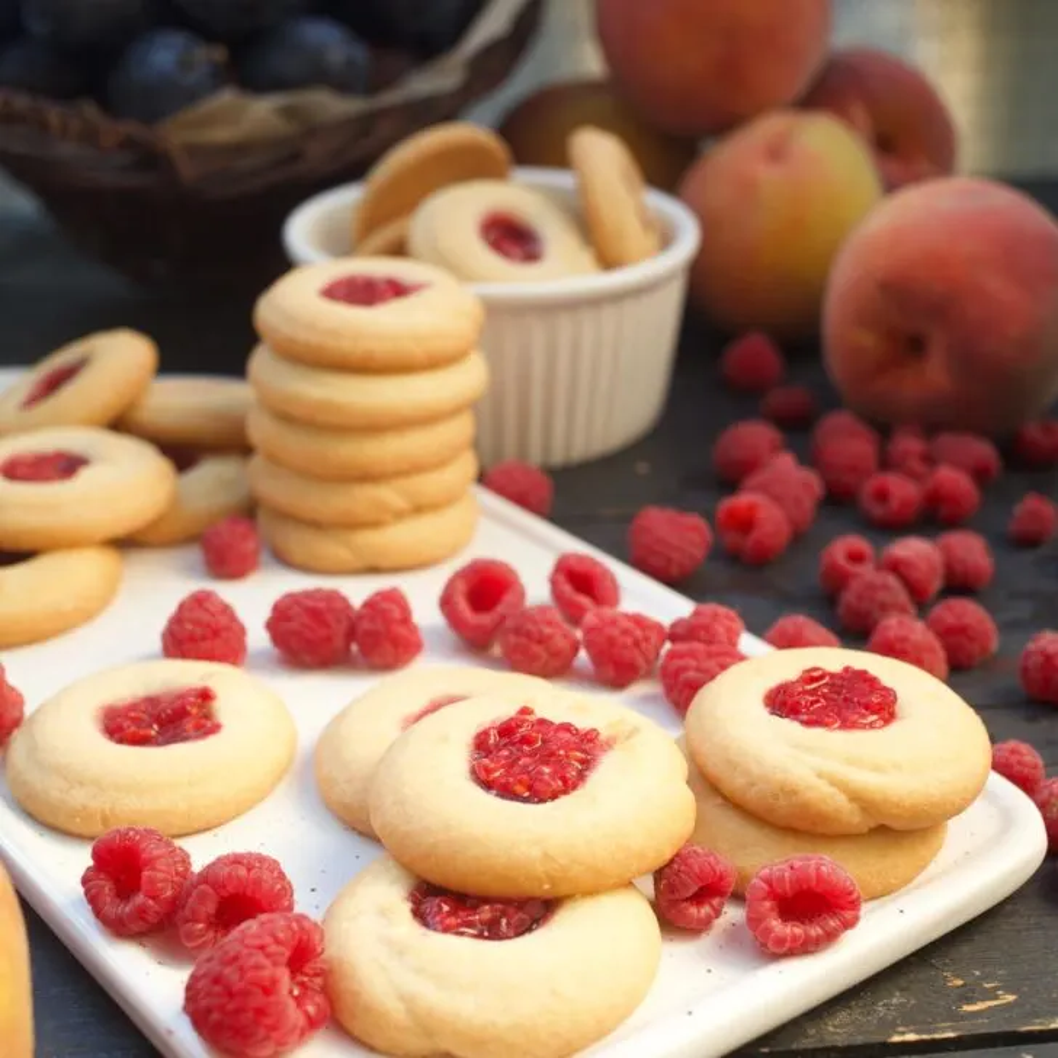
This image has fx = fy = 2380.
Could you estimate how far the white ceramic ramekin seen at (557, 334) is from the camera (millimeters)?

That's 568 millimeters.

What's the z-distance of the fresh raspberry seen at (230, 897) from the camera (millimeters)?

The camera is 387 millimeters from the fresh raspberry seen at (230, 897).

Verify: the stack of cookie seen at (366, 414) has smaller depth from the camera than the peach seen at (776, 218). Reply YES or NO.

YES.

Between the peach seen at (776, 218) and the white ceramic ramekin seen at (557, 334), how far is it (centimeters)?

Best guess: 10.0 centimeters.

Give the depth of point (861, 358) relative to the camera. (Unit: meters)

The depth is 0.599 meters.

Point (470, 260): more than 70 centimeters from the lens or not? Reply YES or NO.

NO.

